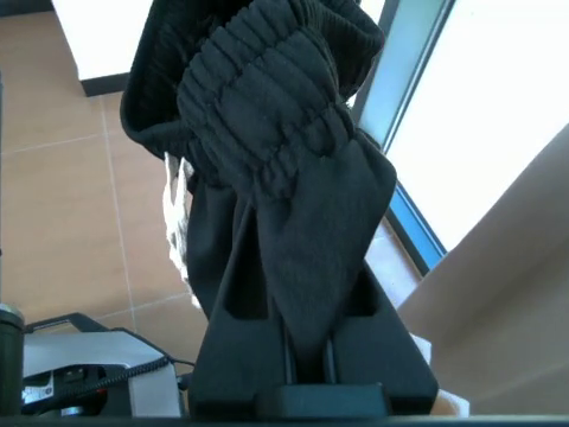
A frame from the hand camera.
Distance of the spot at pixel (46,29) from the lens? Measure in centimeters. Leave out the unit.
196.6

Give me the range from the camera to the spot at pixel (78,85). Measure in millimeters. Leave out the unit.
1729

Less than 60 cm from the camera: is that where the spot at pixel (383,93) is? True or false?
False.

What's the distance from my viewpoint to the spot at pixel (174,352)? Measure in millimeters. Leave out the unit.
1107

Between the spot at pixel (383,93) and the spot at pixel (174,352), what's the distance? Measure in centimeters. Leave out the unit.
103.3

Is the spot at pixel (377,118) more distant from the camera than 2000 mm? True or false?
False.

